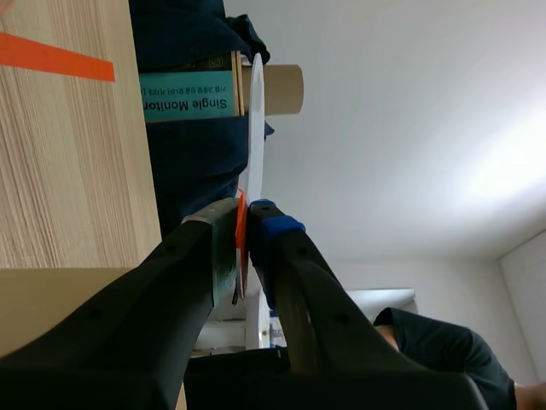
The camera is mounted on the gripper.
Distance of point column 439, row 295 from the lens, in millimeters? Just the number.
2422
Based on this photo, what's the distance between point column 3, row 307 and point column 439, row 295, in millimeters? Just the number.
2699
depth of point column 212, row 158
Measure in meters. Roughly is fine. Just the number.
0.50
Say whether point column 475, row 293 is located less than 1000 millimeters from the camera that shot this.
No
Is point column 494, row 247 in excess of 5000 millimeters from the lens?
No
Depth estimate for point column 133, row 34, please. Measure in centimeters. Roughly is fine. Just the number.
42
